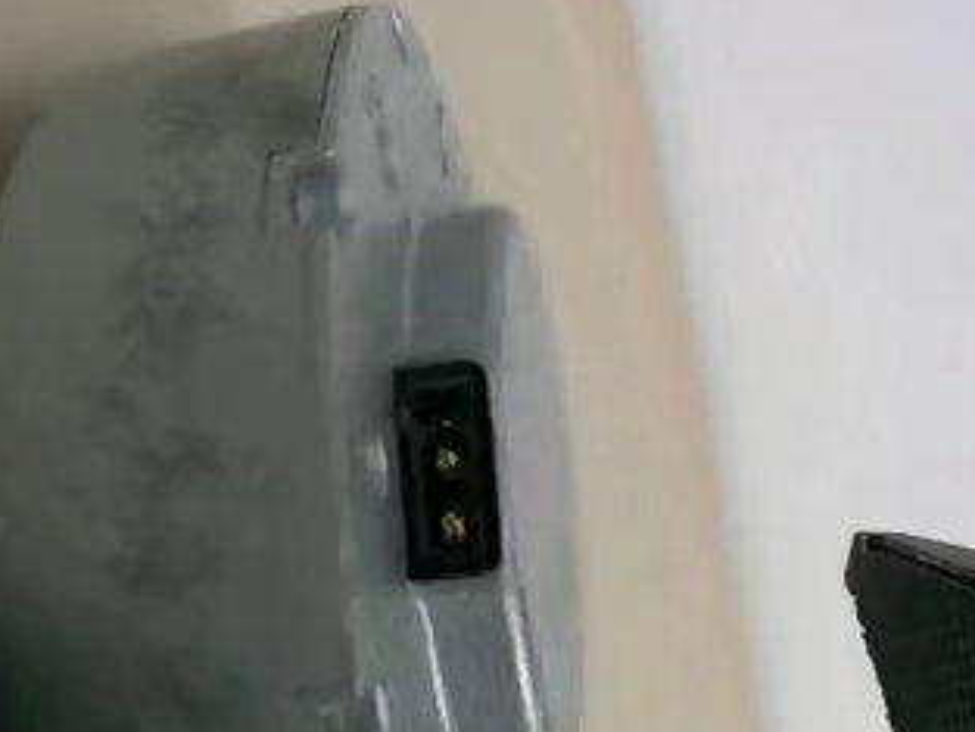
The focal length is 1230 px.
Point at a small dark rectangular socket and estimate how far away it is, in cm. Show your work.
Location: (440, 468)
Edge pixels: (437, 366), (456, 577)
Size in the image = √((456 - 437)² + (577 - 366)²) = 212 px
True size ≈ 1.4 cm
Distance = focal length × true size / size in the image = 1230 × 1.4 / 212 = 8.1 cm
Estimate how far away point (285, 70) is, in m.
0.092
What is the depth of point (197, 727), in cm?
8.1
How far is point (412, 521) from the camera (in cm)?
8.1
